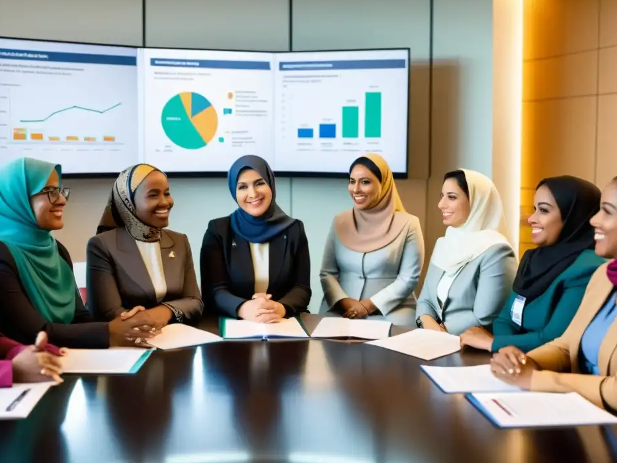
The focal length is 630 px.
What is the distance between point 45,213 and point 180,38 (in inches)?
101

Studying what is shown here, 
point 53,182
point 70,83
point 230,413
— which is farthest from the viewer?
point 70,83

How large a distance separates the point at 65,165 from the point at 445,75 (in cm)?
268

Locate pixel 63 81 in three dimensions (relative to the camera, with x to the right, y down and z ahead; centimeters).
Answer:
(-158, -96, 403)

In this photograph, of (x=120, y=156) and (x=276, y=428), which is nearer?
(x=276, y=428)

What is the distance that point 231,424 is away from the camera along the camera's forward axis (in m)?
1.46

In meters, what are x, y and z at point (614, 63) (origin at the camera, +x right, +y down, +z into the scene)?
(2.13, -1.17, 4.35)

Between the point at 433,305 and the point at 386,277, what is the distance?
1.48 feet

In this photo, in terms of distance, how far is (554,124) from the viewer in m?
4.83

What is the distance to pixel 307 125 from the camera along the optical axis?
14.6ft

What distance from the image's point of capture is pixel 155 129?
429cm

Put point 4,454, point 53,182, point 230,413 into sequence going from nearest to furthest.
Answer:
1. point 4,454
2. point 230,413
3. point 53,182

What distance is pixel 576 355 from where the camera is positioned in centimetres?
190

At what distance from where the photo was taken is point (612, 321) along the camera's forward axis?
180 centimetres

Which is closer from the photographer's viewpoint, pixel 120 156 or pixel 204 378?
pixel 204 378

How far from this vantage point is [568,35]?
4665mm

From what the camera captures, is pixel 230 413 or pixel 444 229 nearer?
pixel 230 413

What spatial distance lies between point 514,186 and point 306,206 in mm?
1613

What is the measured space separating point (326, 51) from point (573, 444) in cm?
349

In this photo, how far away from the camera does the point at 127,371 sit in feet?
6.01

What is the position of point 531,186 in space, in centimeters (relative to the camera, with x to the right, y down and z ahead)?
(179, -36, 503)

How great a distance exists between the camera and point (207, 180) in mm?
4565

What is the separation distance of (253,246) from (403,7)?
2472 mm
